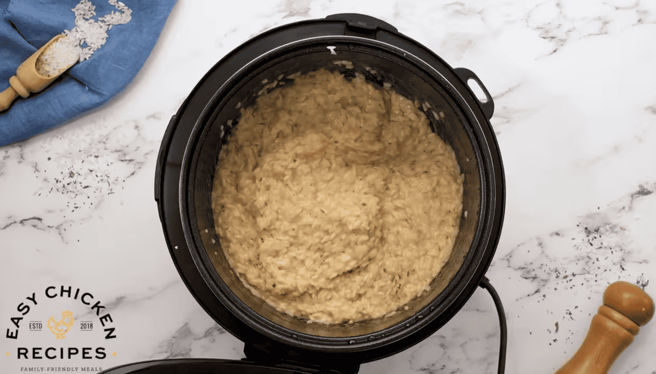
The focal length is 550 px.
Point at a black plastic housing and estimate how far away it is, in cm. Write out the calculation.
Position in the image: (212, 132)
Opposite edges: (210, 314), (440, 59)
Size in the image = √((440 − 210)² + (314 − 59)²) = 343 px
Real size ≈ 28.4 cm
Depth = focal length × real size ÷ size in the image = 550 × 28.4 ÷ 343 = 45.5 cm
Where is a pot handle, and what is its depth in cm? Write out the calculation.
Position in the image: (473, 76)
Opposite edges: (461, 68), (492, 114)
Size in the image = √((492 − 461)² + (114 − 68)²) = 55 px
Real size ≈ 4.8 cm
Depth = focal length × real size ÷ size in the image = 550 × 4.8 ÷ 55 = 48.0 cm
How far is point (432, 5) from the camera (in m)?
0.571
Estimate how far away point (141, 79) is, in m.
0.576
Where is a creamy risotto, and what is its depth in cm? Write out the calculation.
Position in the image: (335, 199)
Opposite edges: (243, 112), (428, 282)
Size in the image = √((428 − 243)² + (282 − 112)²) = 251 px
Real size ≈ 23.6 cm
Depth = focal length × real size ÷ size in the image = 550 × 23.6 ÷ 251 = 51.7 cm
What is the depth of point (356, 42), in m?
0.436
